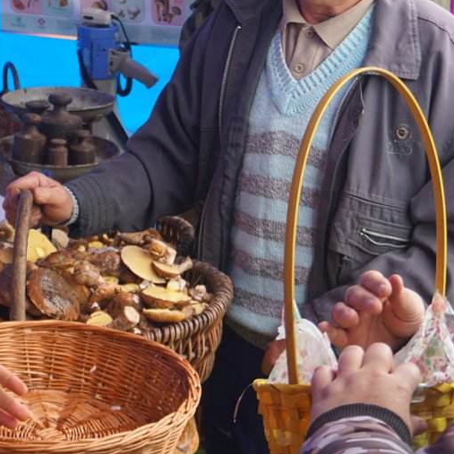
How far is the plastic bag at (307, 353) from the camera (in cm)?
156.2
